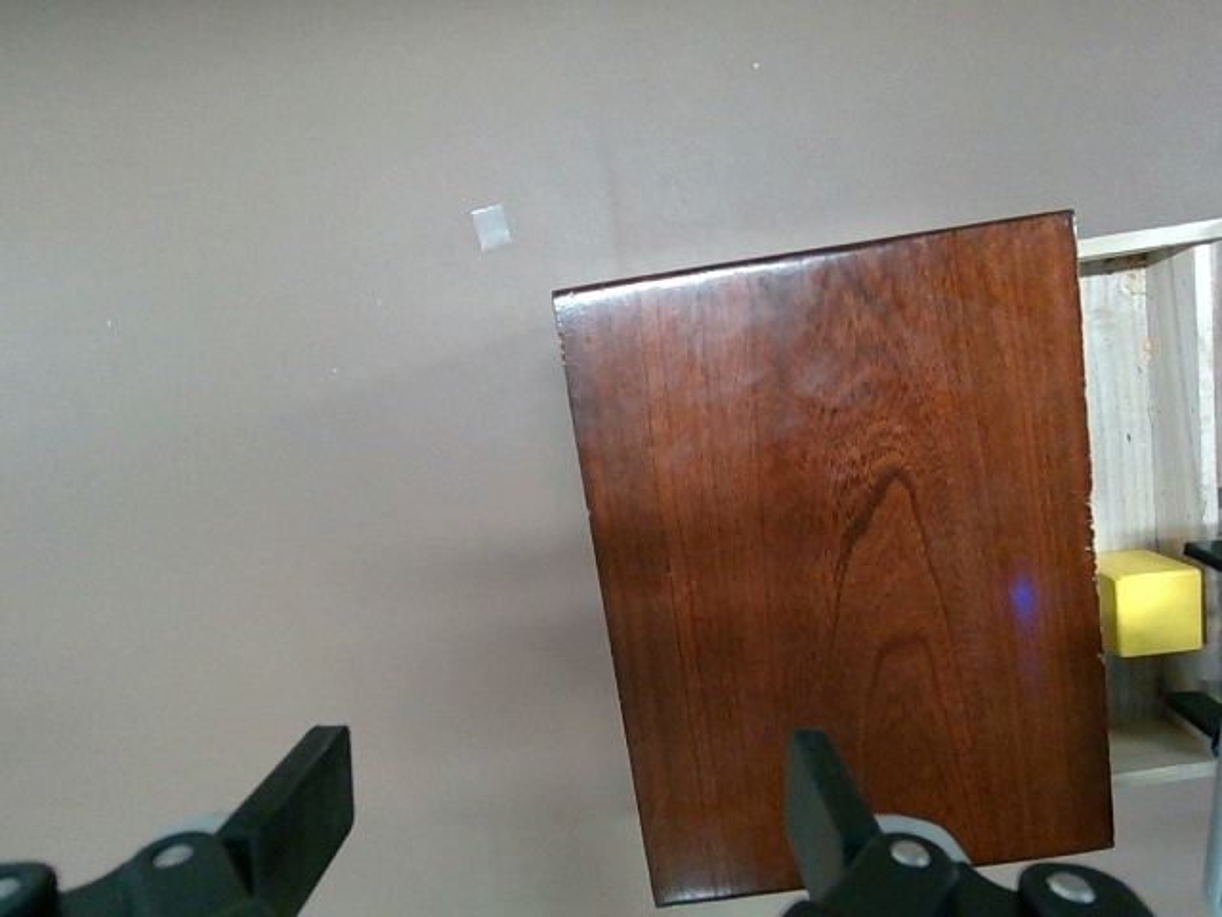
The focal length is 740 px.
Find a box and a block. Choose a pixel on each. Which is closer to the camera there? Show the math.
Box: at (841, 556), depth ≈ 38.0 cm
Block: at (1152, 604), depth ≈ 41.9 cm
Depths: 38.0 < 41.9
Closer: box
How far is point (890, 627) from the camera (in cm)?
38.5
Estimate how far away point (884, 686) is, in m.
0.390
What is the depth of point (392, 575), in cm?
60.4
